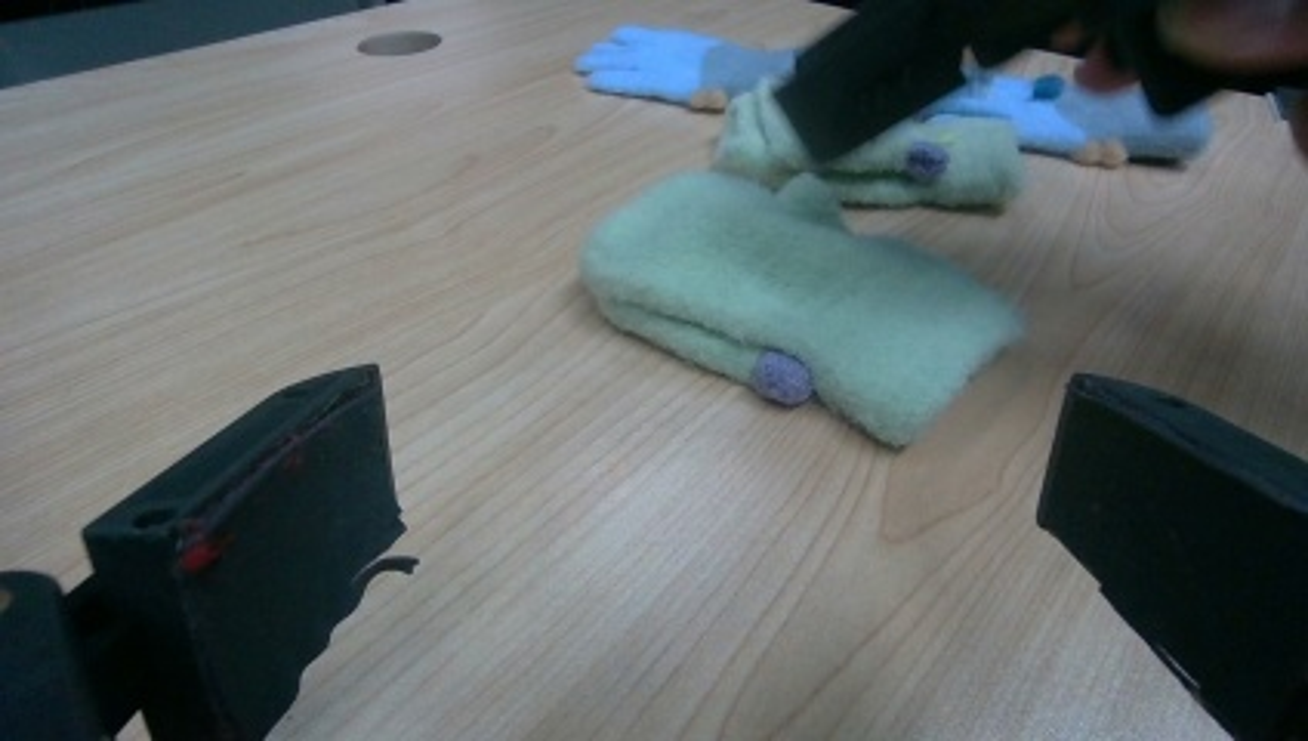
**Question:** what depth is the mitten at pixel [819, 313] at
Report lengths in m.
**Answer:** Roughly 0.175 m from the viewpoint.

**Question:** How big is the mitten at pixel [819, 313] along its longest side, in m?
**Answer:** around 0.108 m

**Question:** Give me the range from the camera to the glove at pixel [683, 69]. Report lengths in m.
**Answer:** 0.340 m from the camera.

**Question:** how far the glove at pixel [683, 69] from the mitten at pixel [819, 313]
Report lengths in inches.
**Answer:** Somewhere around 8.5 in.

